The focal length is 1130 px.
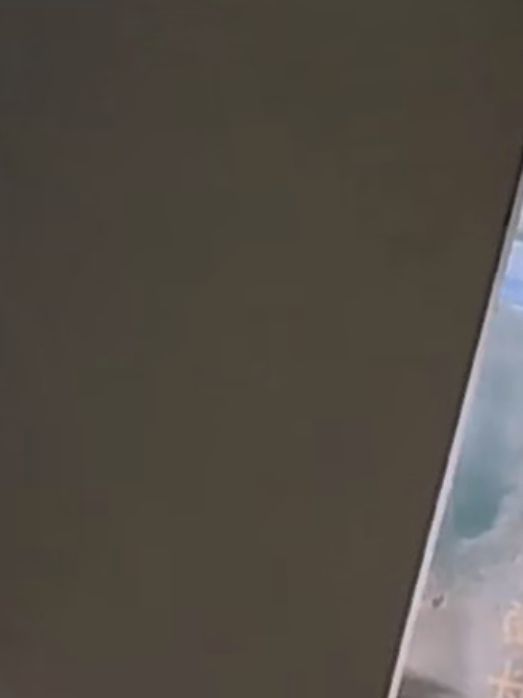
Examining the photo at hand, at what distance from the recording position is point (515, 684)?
0.89 meters

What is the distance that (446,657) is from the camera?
88.1 centimetres

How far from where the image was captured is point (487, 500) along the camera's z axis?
2.862ft

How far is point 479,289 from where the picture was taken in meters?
0.33
